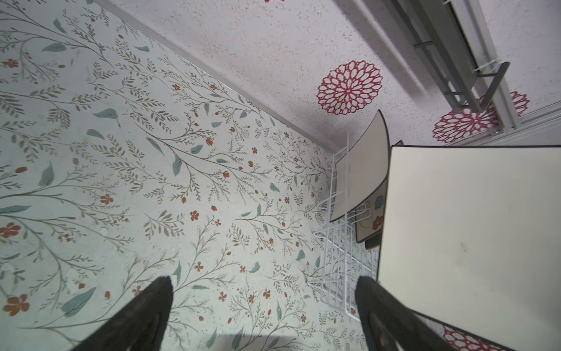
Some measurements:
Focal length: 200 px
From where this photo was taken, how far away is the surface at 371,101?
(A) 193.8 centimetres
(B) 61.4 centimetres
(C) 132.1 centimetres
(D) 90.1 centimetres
B

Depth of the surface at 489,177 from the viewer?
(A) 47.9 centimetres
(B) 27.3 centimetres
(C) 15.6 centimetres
B

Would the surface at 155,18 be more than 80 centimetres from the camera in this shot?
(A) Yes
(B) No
B

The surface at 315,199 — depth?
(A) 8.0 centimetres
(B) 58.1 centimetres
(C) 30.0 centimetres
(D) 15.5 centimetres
B

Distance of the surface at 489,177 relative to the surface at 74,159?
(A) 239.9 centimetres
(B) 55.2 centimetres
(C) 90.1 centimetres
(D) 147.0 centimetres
B

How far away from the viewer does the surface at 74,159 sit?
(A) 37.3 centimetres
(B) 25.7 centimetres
B

